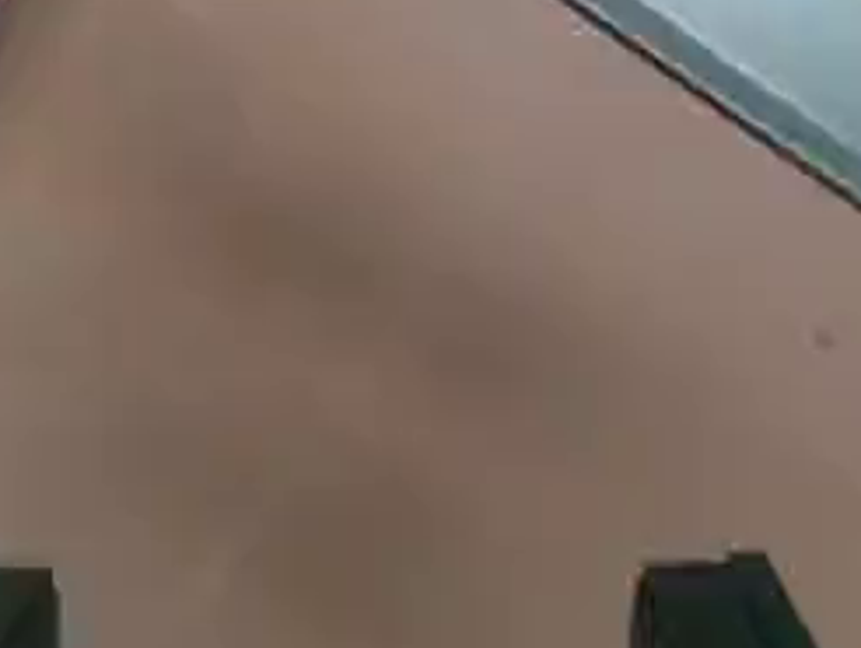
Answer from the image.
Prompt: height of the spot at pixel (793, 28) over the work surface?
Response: approximately 0.000 metres

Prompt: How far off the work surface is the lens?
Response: approximately 0.410 metres

